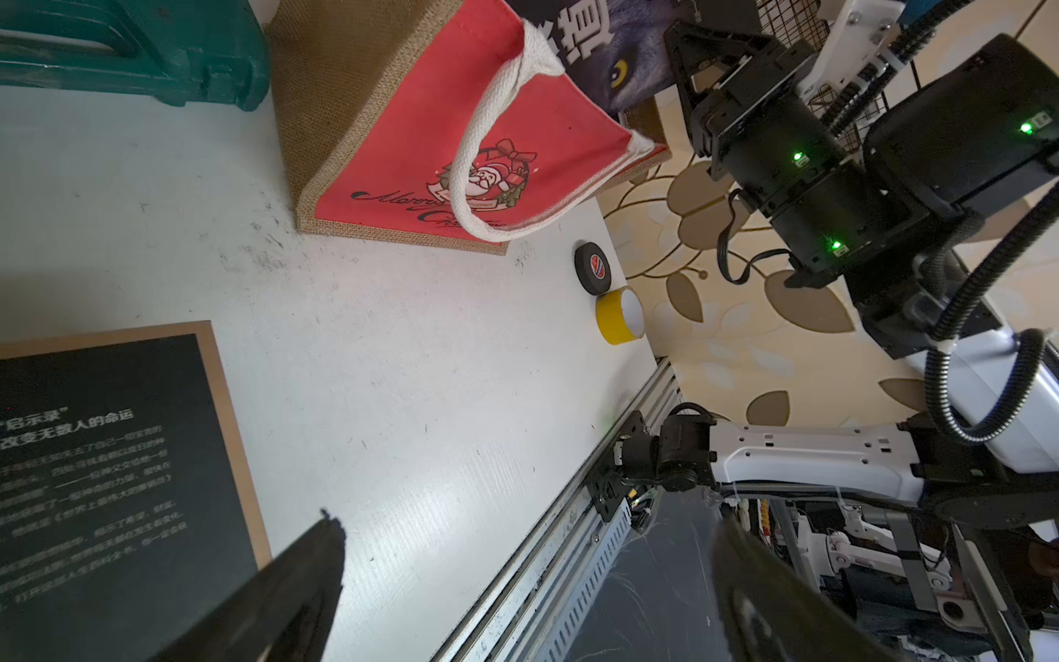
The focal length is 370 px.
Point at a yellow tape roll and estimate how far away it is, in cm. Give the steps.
Location: (619, 311)
Opposite edges: (597, 322), (642, 309)
Span in the image = sqrt((642 - 597)^2 + (322 - 309)^2) = 47 px
Physical span: about 8.5 cm
Distance from the camera = focal length * physical span / span in the image = 370 * 8.5 / 47 = 66.9 cm
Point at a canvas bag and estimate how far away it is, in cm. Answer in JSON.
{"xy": [421, 92], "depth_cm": 22.3}
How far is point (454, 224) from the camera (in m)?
0.41
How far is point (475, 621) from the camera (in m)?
0.35
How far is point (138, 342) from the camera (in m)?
0.17
